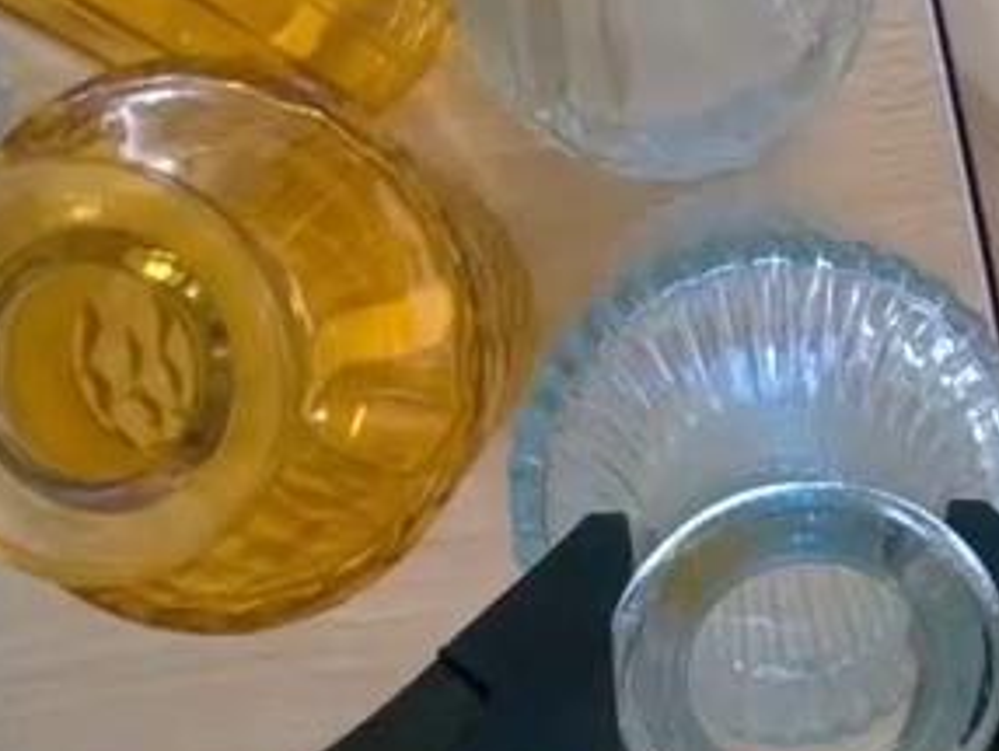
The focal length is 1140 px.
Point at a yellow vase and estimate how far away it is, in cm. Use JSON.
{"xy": [207, 319], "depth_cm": 11.8}
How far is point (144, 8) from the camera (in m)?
0.138
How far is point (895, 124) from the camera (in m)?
0.207
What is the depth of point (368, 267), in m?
0.130
